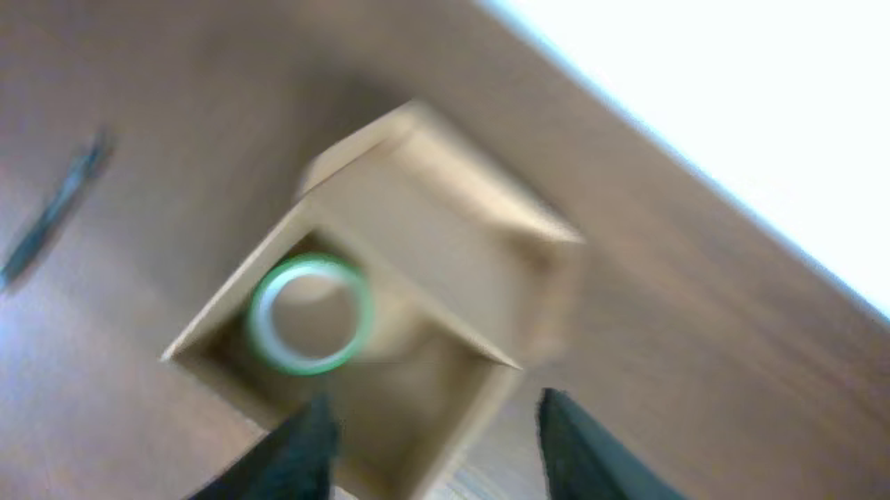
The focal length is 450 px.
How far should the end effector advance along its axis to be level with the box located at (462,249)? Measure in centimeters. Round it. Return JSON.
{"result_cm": 25}
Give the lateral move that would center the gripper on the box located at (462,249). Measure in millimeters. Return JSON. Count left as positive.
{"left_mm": -15}
